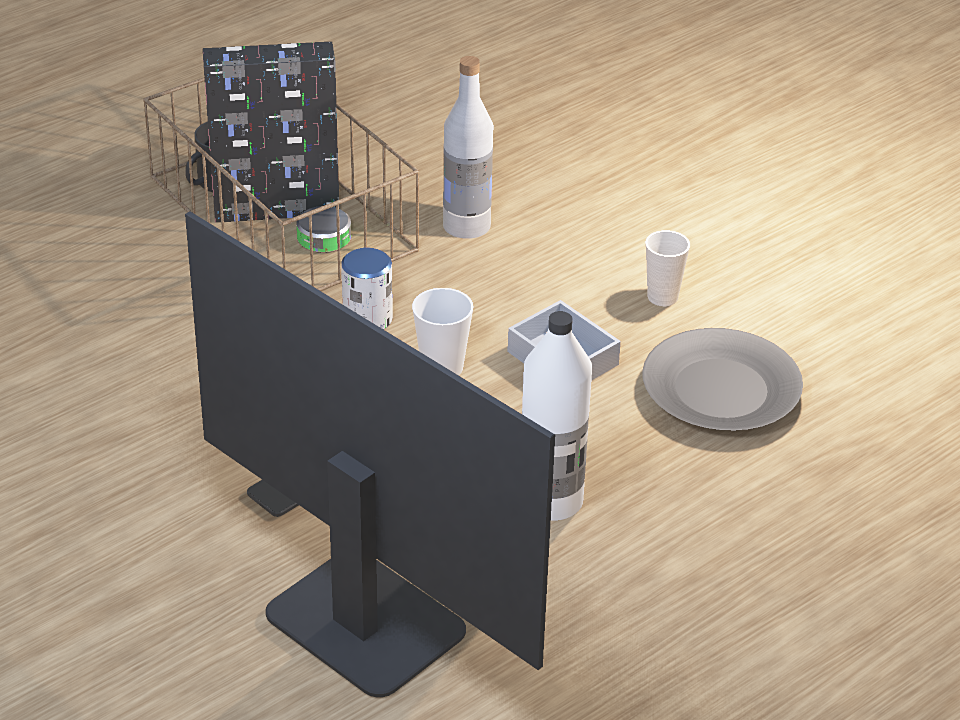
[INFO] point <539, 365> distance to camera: 2.73 m
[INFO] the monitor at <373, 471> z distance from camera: 2.52 m
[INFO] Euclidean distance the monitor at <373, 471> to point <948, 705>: 0.77 m
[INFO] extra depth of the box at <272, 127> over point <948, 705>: 0.66 m
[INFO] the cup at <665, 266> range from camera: 3.18 m
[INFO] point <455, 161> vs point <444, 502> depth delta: 0.83 m
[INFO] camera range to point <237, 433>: 2.71 m
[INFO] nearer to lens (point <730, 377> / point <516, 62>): Point <730, 377>
